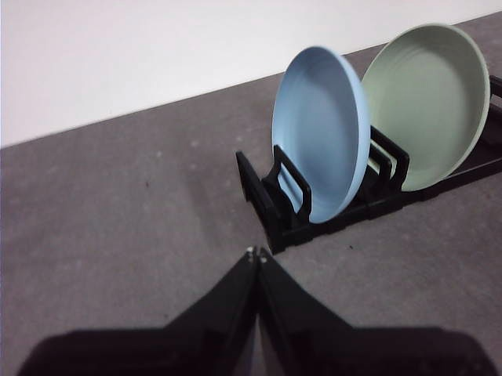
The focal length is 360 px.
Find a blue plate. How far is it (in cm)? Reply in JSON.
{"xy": [321, 117], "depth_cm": 42.8}
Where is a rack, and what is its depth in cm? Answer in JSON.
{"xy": [379, 197], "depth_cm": 43.4}
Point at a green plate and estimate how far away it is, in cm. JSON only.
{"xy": [426, 82], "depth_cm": 44.1}
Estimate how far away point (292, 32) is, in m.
0.782
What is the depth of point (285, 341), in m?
0.076
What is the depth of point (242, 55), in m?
0.774
